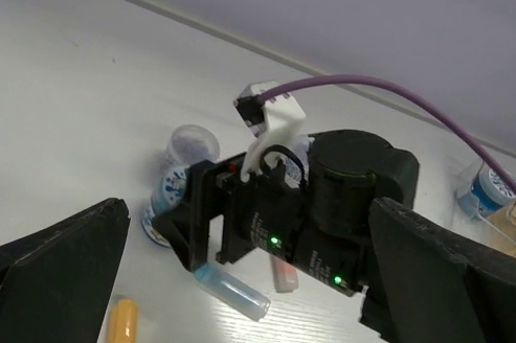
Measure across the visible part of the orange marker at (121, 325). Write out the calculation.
Physical span ≈ 2.4 cm
Edge pixels: (109, 325), (136, 327)
Span in pixels = √((136 - 109)² + (327 - 325)²) = 27 px
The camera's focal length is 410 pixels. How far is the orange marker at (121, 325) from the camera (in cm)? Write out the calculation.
Distance from the camera = focal length · physical span / span in pixels = 410 · 2.4 / 27 = 36.4 cm
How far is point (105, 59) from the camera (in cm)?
54.3
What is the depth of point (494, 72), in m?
0.75
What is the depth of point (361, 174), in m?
0.24
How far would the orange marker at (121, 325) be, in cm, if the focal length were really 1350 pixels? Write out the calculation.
Distance from the camera = focal length · physical span / span in pixels = 1350 · 2.4 / 27 = 120.0 cm
